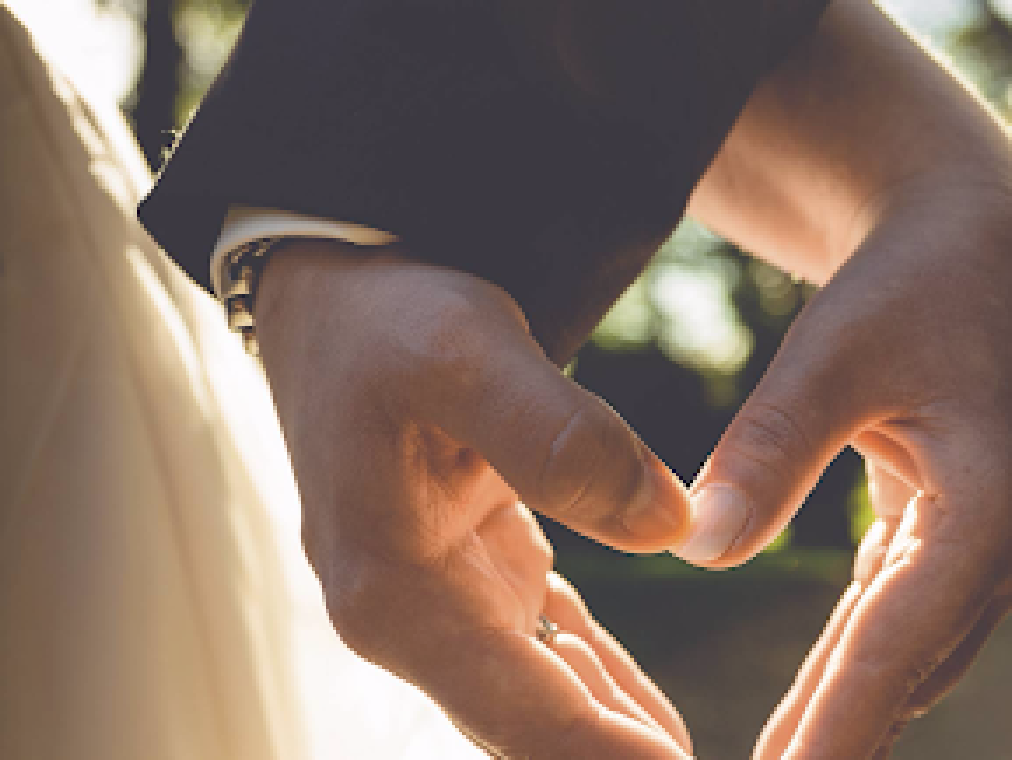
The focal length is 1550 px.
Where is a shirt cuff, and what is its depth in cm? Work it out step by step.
Position in the image: (288, 232)
Edges: (218, 236), (393, 236)
Size in pixels = 393 − 218 = 175 px
True size ≈ 3.8 cm
Distance from the camera = focal length × true size / size in pixels = 1550 × 3.8 / 175 = 33.7 cm
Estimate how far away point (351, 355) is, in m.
0.308
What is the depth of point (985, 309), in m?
0.340
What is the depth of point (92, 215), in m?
0.465
